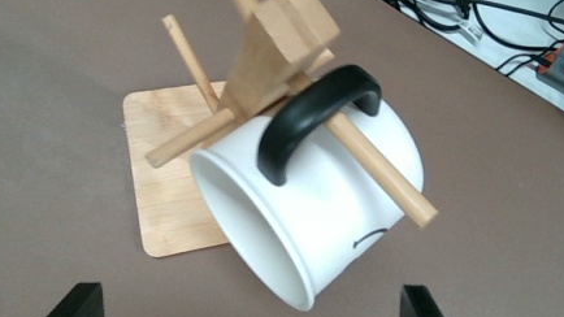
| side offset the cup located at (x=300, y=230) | Right by 0.018 metres. |
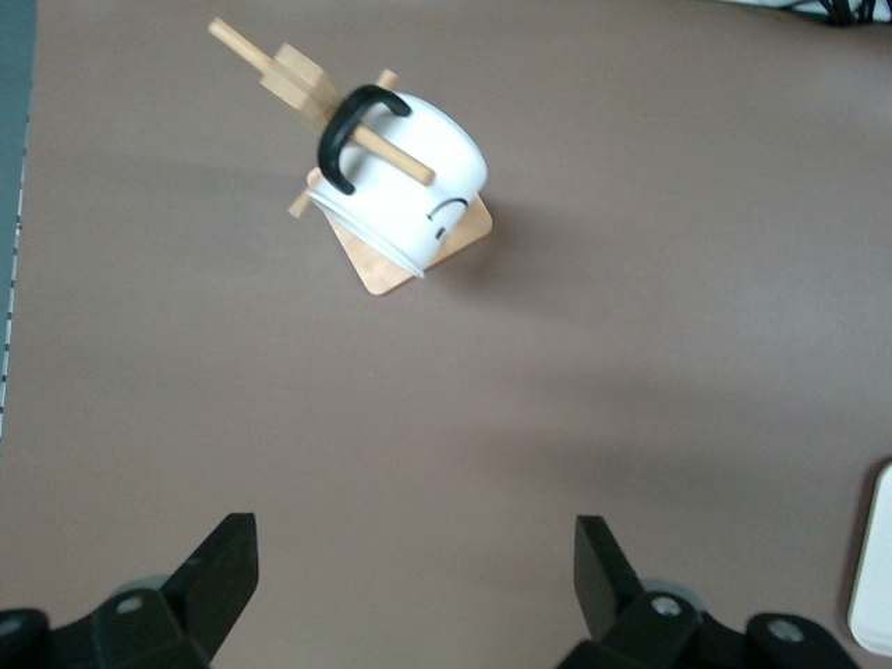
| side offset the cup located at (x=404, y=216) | Left by 0.018 metres. |
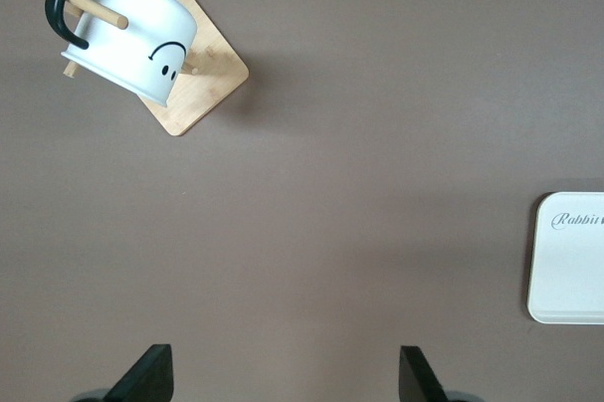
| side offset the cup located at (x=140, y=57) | Left by 0.135 metres. |
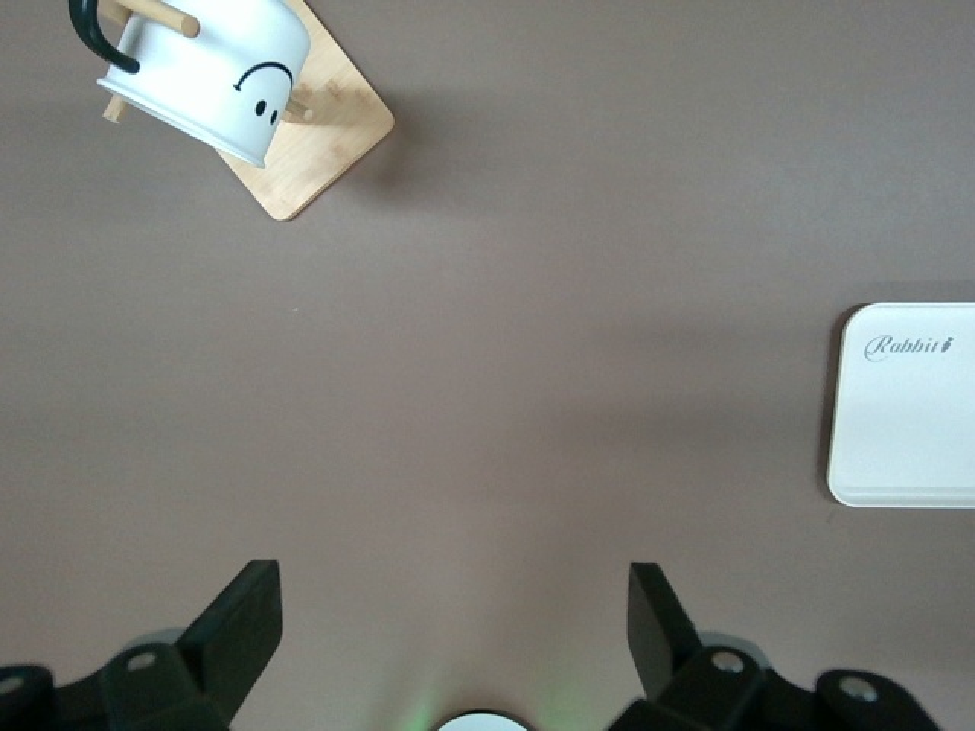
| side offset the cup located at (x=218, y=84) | Left by 0.139 metres. |
